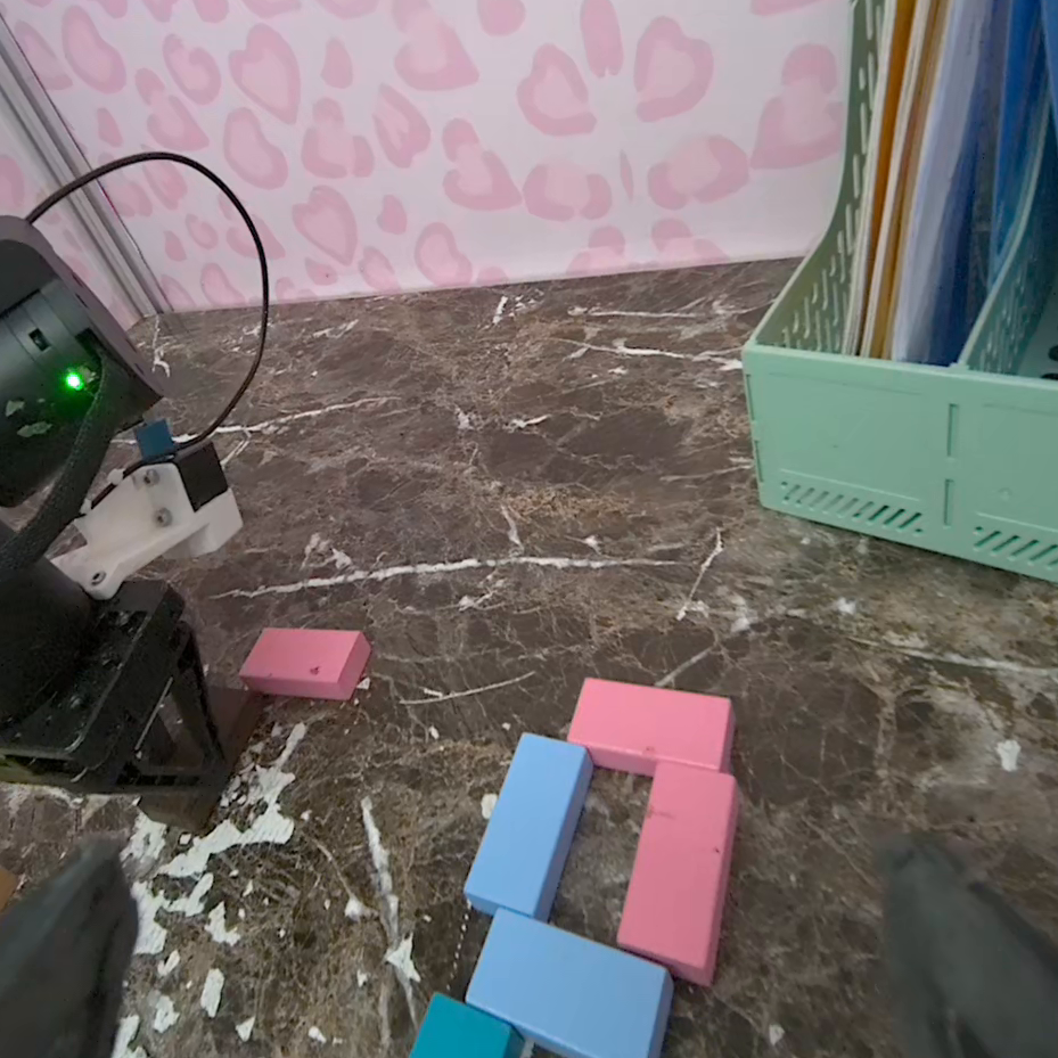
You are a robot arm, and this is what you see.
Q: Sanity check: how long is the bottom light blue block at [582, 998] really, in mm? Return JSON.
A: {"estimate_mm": 61}
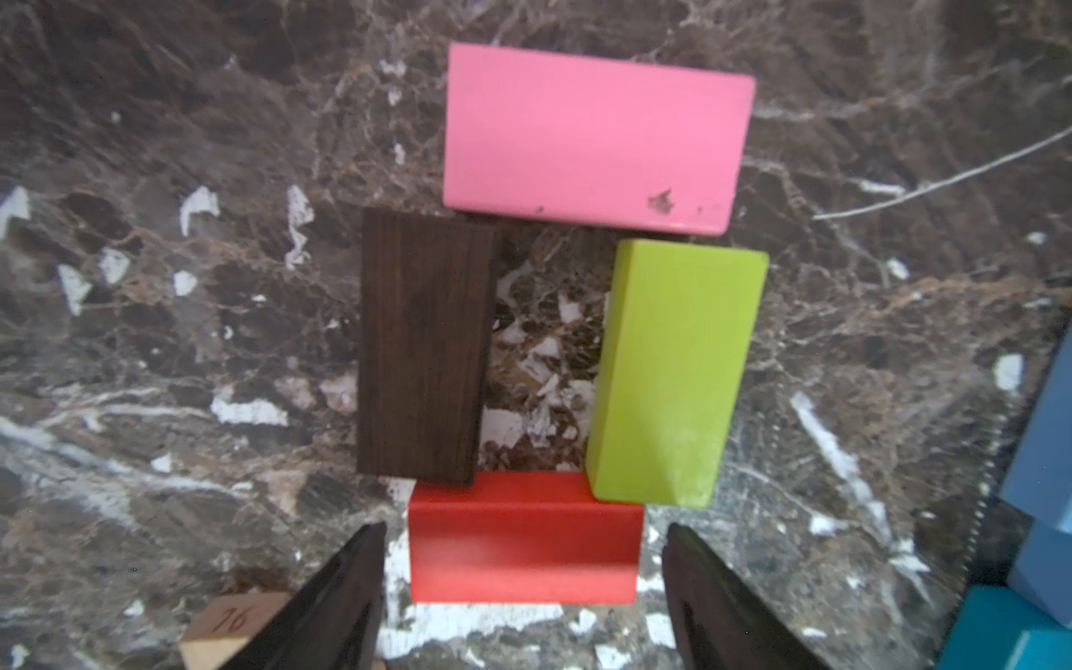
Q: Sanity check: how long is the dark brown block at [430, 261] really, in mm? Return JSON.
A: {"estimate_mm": 58}
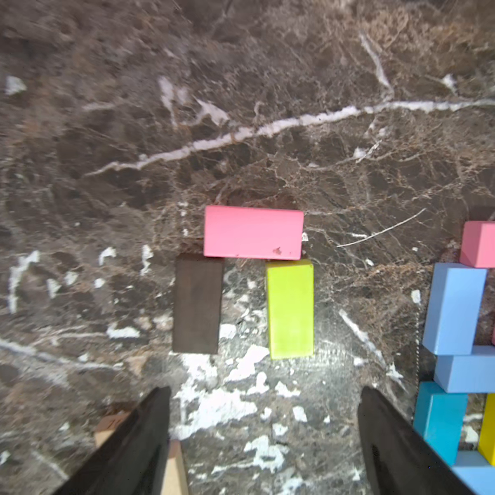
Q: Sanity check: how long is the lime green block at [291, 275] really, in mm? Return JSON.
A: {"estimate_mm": 62}
